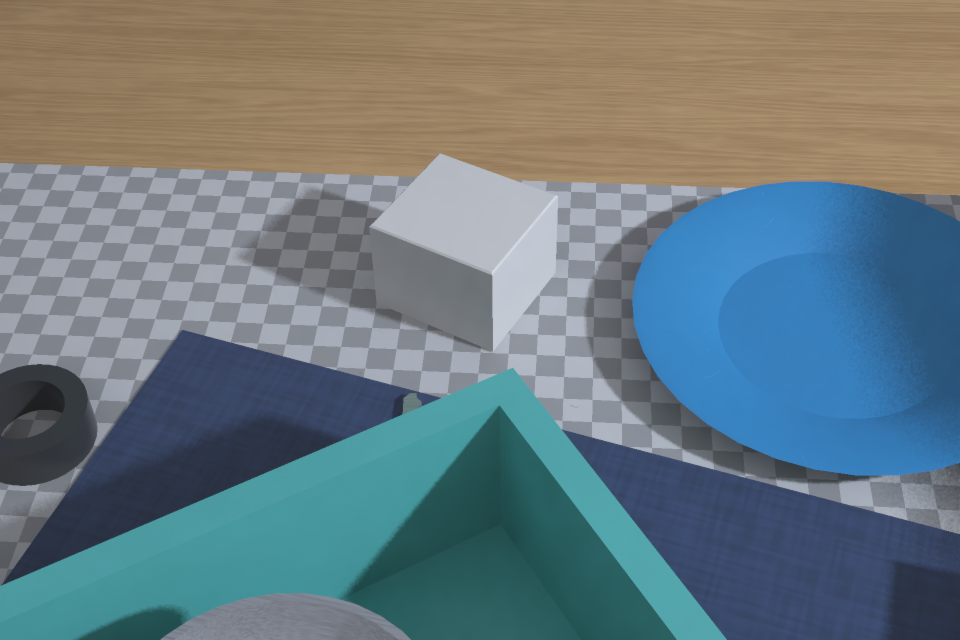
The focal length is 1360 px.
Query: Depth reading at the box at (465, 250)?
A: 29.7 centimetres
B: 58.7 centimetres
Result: B
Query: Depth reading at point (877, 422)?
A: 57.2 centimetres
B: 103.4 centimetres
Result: A
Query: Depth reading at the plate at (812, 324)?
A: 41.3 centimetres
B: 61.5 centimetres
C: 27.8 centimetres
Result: B
